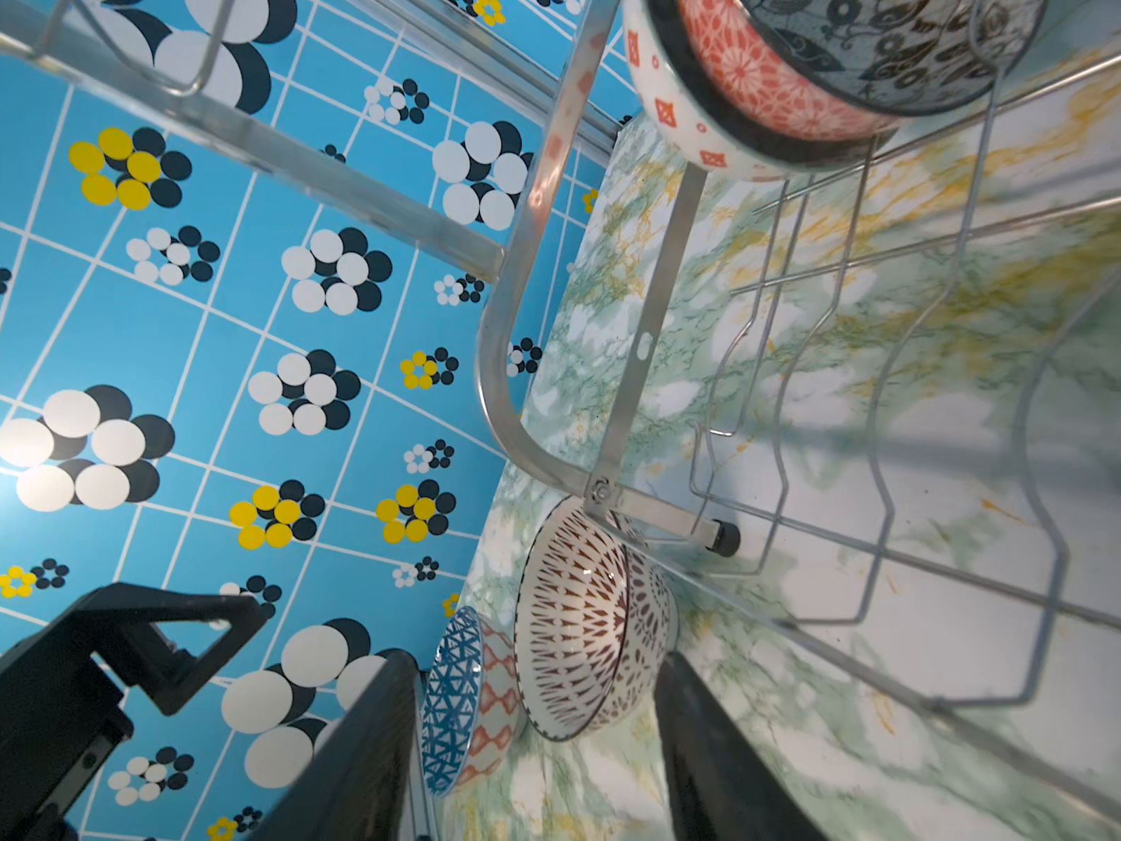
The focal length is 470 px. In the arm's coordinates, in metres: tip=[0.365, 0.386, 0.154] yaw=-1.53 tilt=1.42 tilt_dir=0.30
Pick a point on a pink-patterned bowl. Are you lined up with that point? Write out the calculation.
Pink-patterned bowl: pixel (595, 611)
Going straight down, the gripper lands at: (924, 772)
Gap right in the image ≈ -0.132 m
Gap up in the image ≈ 0.097 m
Image right, in the arm's axes = (cos(yaw), sin(yaw)) = (cos(-1.53), sin(-1.53)) = (0.041, -0.999)
Image up, in the arm's axes = (-sin(yaw), cos(yaw)) = (0.999, 0.041)
Move = gap right * image right + gap up * image up = -0.132 * (0.041, -0.999) + 0.097 * (0.999, 0.041) = (0.091, 0.136) m
Target = tip + move = (0.365, 0.386) + (0.091, 0.136) = (0.456, 0.522) m
Length of the move = sqrt(0.091^2 + 0.136^2) = 0.164 m
Lined up (within 0.02 m)? 0.164 >= 0.02, so no
